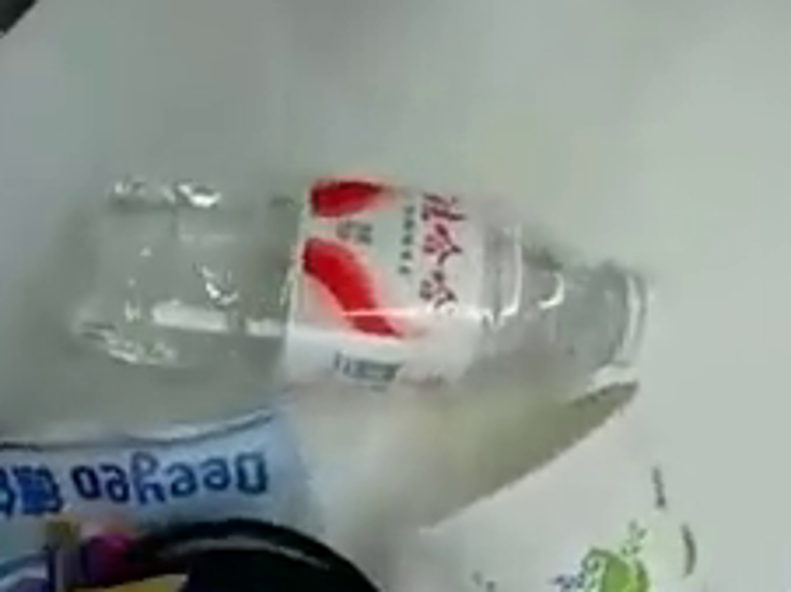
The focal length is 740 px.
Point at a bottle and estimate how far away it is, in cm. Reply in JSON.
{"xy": [369, 285], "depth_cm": 17.9}
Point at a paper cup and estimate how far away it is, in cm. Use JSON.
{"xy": [579, 558], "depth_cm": 16.5}
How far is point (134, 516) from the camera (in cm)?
18.0
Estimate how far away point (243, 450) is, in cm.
18.6
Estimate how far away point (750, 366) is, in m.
0.271
